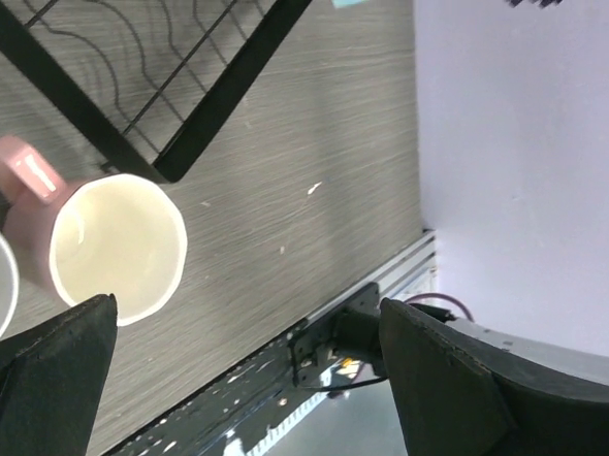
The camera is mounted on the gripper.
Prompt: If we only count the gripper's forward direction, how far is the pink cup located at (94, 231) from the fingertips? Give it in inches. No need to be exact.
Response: I'd say 5 inches.

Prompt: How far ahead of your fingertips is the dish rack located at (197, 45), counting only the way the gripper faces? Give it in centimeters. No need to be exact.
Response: About 28 centimeters, forward only.

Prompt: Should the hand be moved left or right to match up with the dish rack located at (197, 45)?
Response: Left, judging by the image.

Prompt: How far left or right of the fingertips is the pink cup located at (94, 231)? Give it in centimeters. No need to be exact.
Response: About 11 centimeters left, I think.

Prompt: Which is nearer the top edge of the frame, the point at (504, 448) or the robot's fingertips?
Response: The robot's fingertips are nearer the top of the frame than the point at (504, 448).

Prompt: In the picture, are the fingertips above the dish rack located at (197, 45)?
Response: No.

